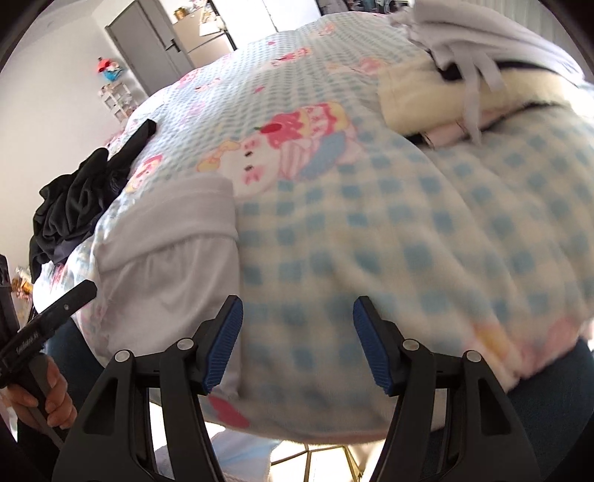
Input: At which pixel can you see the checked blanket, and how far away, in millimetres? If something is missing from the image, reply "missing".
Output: x=390, y=230, 130 millimetres
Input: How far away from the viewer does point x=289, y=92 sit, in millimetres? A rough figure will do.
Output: 359
